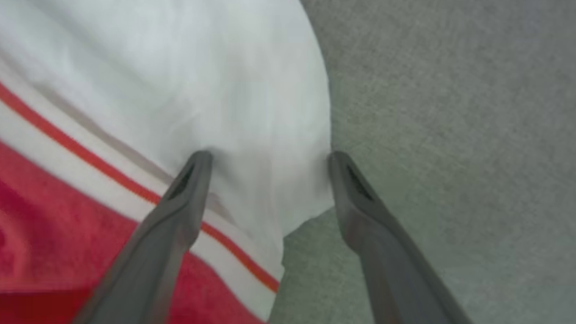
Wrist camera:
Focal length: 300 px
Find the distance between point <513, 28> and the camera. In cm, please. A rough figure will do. 12 centimetres
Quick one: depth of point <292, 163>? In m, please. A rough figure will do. 0.10 metres
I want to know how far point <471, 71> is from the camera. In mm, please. 117 millimetres
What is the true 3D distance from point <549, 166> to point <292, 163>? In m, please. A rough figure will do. 0.12 metres
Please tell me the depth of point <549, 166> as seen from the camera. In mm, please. 137 millimetres
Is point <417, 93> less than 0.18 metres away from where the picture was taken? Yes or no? Yes
